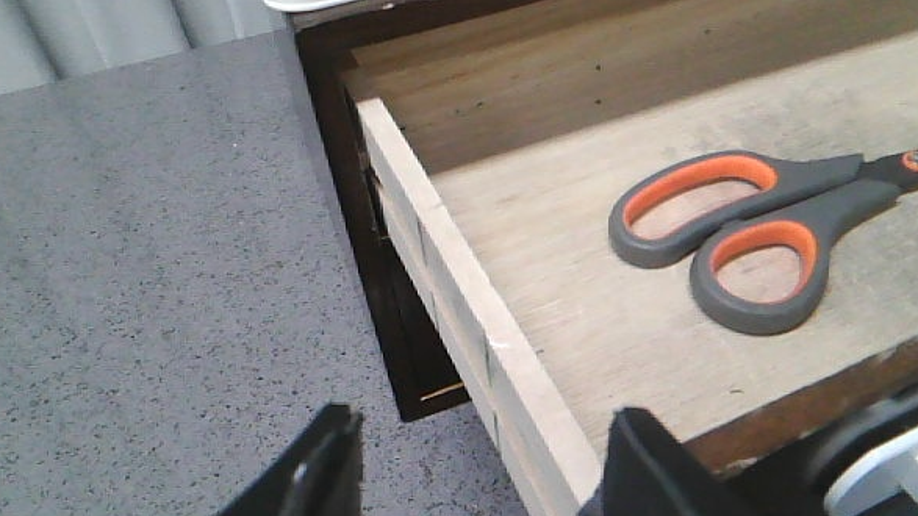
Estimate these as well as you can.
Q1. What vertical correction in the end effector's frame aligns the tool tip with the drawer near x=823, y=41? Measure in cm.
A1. Shift 3.1cm up.

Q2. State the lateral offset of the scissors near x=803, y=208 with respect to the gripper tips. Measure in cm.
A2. Just about 11.9cm right.

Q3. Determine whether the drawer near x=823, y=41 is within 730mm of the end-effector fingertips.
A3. Yes

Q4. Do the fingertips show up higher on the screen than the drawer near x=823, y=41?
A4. No.

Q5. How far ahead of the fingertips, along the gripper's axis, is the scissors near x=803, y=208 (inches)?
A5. 6.6in more.

